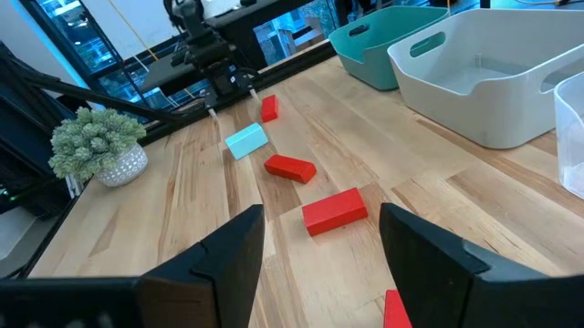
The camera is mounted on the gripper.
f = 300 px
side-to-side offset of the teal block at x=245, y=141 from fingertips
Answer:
9.5 centimeters left or so.
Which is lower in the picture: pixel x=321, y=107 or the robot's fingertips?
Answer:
The robot's fingertips are lower in the picture.
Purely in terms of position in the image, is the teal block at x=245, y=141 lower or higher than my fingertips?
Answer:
In the image, the teal block at x=245, y=141 appears higher than the fingertips.
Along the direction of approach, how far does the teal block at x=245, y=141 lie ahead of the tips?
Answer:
36.6 centimeters or so.
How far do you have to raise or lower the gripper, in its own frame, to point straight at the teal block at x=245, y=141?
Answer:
Move 7.8 centimeters down.
